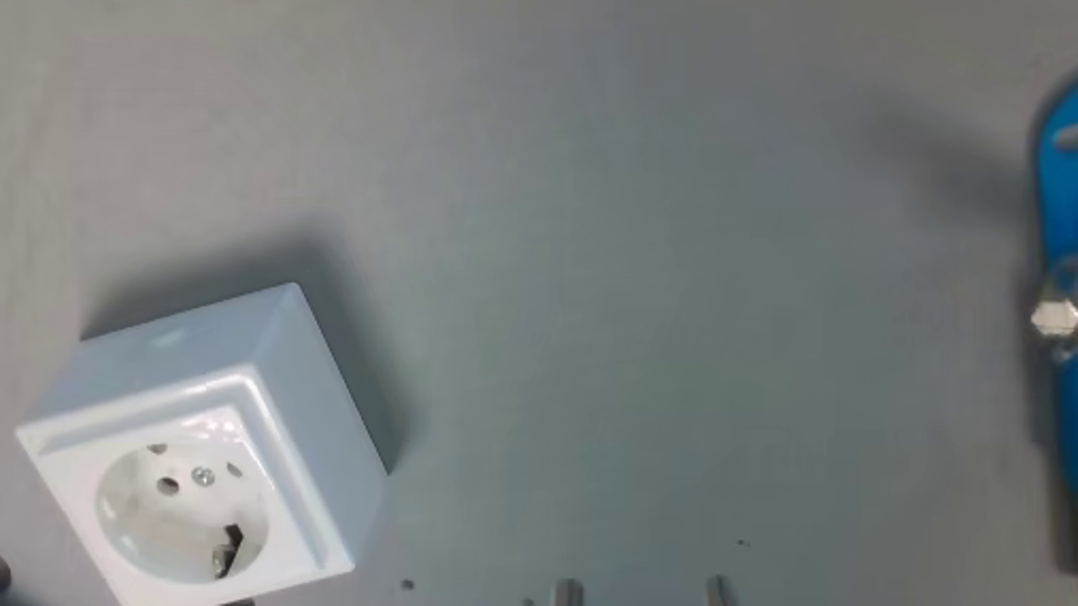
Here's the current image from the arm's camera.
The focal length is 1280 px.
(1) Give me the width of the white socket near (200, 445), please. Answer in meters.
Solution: Approximately 0.076 meters.
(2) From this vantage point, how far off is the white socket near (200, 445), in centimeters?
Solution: Approximately 30.0 centimeters.
